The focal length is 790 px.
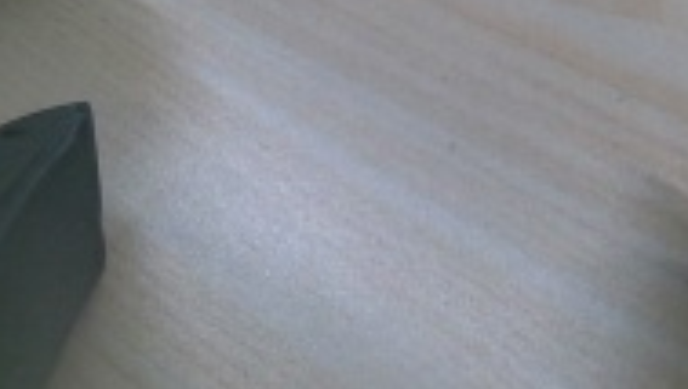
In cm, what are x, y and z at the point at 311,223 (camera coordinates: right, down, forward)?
(-0.4, 0.4, 10.6)

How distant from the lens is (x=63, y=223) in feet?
0.263

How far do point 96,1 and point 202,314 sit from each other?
0.053m

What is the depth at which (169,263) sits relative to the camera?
10.4 centimetres

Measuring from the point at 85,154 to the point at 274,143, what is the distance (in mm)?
32

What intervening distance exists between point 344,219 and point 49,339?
4.1 centimetres

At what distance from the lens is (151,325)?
101 millimetres

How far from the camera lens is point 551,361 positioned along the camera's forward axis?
9.9 centimetres

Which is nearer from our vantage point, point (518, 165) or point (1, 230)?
point (1, 230)

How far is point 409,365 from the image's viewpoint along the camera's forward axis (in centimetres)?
9.9

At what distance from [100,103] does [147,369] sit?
3.9cm

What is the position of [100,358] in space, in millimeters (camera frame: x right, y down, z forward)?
(-30, 20, 99)

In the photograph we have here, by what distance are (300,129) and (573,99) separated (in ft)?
0.129

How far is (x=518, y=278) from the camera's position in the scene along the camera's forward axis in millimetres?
103

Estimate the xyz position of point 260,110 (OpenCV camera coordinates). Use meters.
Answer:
(-0.012, -0.012, 0.112)

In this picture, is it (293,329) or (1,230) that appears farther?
(293,329)

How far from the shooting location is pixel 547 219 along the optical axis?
0.107m

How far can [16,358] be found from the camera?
0.071 meters

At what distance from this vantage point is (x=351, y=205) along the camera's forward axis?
10.7 centimetres
